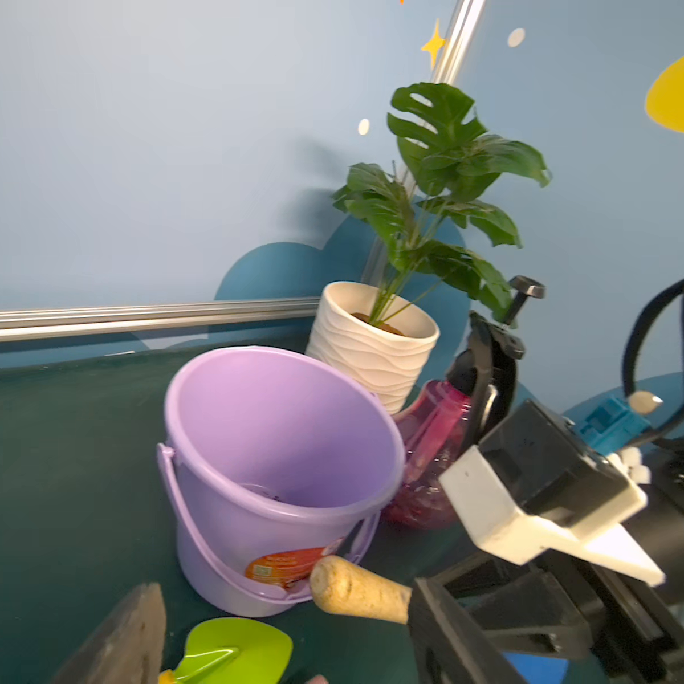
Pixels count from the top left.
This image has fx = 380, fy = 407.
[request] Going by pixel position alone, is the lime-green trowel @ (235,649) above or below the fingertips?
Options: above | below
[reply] below
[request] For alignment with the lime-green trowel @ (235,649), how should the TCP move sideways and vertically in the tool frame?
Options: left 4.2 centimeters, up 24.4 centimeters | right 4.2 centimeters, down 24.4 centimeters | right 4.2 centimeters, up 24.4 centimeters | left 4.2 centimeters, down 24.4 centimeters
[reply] left 4.2 centimeters, down 24.4 centimeters
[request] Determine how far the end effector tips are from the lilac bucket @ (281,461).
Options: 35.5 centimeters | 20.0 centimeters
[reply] 35.5 centimeters
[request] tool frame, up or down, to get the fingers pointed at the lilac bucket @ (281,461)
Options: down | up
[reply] down
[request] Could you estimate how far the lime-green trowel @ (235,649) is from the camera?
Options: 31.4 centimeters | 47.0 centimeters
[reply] 31.4 centimeters
